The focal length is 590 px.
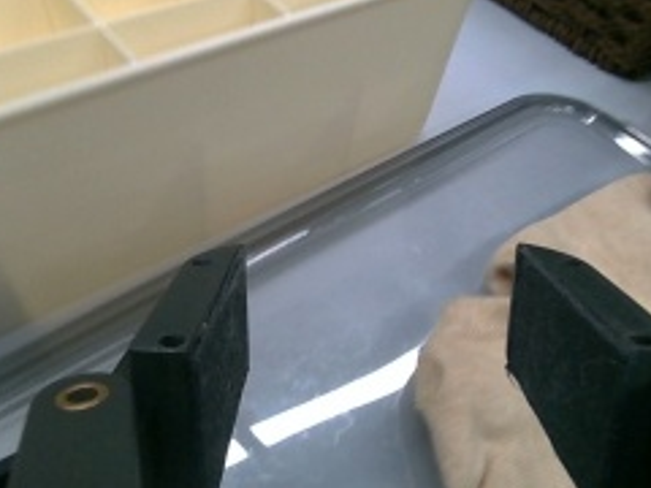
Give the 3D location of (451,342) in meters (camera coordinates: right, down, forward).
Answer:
(0.034, 0.027, 0.160)

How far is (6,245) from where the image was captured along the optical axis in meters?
0.141

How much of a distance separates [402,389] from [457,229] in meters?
0.068

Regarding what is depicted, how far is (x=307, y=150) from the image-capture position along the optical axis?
0.192 meters

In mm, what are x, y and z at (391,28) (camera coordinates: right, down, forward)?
(20, -64, 175)

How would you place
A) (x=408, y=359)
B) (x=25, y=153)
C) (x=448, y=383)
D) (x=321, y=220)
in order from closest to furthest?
(x=25, y=153) → (x=448, y=383) → (x=408, y=359) → (x=321, y=220)

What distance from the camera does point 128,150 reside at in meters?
0.144

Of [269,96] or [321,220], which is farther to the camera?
[321,220]

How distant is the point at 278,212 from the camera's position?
0.205 m

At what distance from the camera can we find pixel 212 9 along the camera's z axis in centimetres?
20.9

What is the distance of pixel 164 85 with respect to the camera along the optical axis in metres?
0.137

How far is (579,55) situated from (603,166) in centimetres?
8.3

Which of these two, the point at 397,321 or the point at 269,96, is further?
the point at 397,321

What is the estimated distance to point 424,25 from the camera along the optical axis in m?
0.185

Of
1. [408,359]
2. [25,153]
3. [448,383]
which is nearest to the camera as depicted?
[25,153]

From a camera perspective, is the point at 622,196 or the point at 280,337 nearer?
the point at 280,337

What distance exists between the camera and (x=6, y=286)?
0.151 meters

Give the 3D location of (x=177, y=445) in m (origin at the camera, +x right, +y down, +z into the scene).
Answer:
(-0.018, 0.024, 0.069)

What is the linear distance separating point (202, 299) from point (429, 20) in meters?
0.139

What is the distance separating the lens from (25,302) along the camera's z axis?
160mm

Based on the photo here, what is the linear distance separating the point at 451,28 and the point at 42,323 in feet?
0.518

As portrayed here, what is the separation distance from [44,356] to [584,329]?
5.76 inches

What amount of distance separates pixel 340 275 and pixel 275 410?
52 mm
